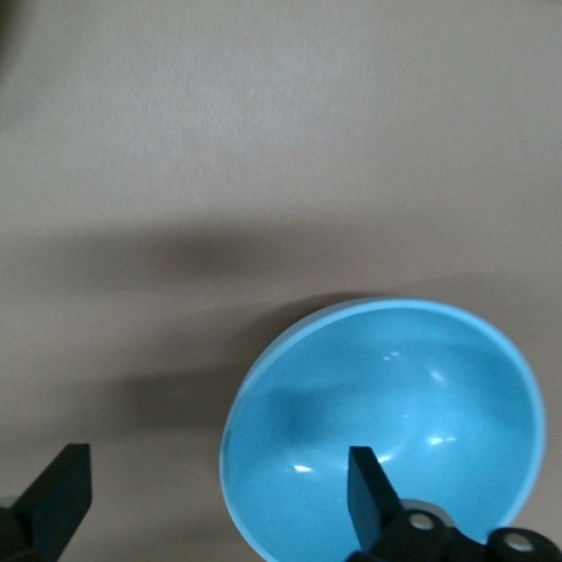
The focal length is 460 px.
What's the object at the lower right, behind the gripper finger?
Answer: A shiny blue bowl.
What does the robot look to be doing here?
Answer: Probably grasping a bowl by its rim.
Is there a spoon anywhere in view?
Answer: No, no spoon.
how far is the blue bowl at (386, 423) off the gripper centerline, left or right, in centimetres? Tell me briefly.
Answer: About 8.0 cm right.
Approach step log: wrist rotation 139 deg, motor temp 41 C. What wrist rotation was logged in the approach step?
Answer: The logged wrist rotation was 139 deg.
